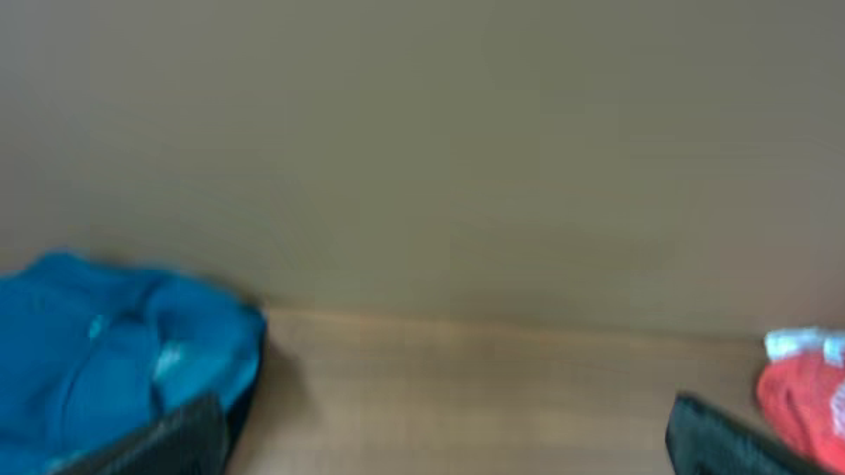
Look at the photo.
What's the range from the camera to the blue cloth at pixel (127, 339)? A rough figure will do. Answer: 0.42 m.
Which way to the blue cloth from the tool tip, left or right? Answer: Left.
